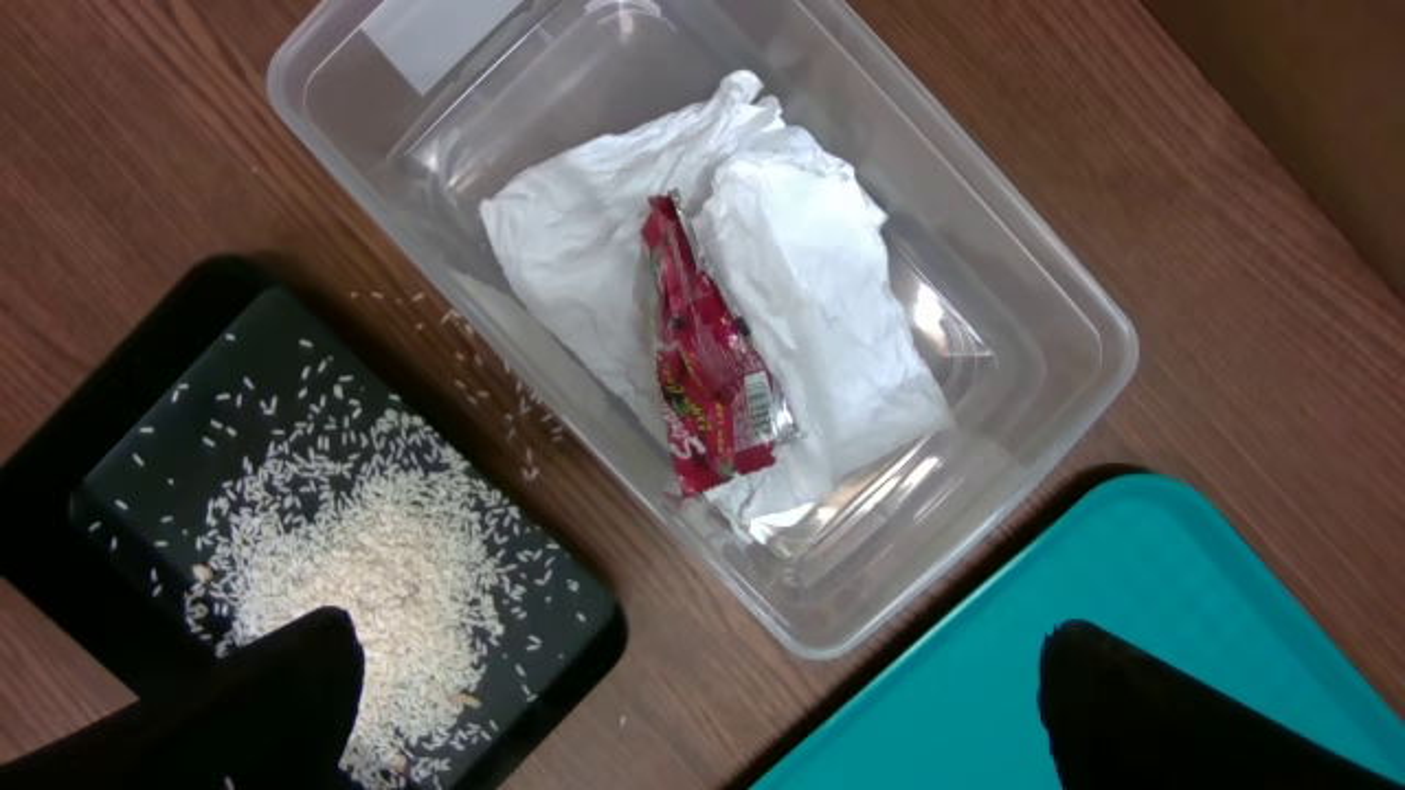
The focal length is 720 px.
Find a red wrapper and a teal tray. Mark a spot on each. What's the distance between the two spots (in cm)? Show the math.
Red wrapper: at (725, 402), depth ≈ 32.4 cm
Teal tray: at (1144, 567), depth ≈ 38.2 cm
Difference across the image ≈ 24.5 cm
Depth difference = 38.2 − 32.4 = 5.8 cm
Straight-line distance = √(difference across the image² + depth difference²) = √(24.5² + 5.8²) = 25.2 cm
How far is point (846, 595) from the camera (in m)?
0.373
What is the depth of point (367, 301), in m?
0.367
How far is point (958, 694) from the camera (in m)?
0.379
